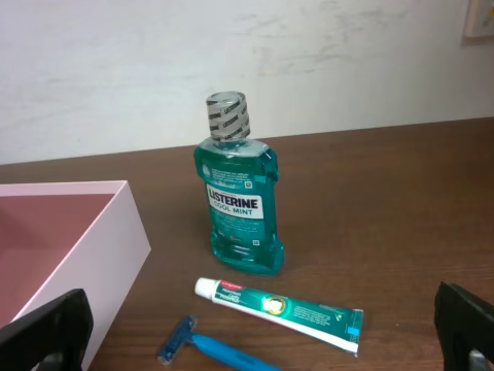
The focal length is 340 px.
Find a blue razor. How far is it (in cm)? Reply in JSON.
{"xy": [215, 349], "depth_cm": 25.9}
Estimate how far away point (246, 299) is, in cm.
28.6
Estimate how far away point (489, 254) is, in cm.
32.0
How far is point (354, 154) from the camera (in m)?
0.528
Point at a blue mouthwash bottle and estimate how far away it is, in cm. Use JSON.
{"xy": [236, 159], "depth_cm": 26.2}
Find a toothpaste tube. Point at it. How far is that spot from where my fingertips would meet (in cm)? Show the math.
Where the fingertips would meet: at (249, 307), depth ~ 9.5 cm
Toothpaste tube: at (331, 324), depth ~ 26.1 cm
Forward = object depth - fingertip depth = 26.1 - 9.5 = 16.6 cm
Right of the fingertips ~ 6.4 cm
Down from the fingertips ~ 7.5 cm
Distance = sqrt(forward**2 + right**2 + down**2) = sqrt(16.6**2 + 6.4**2 + 7.5**2) = 19.3 cm
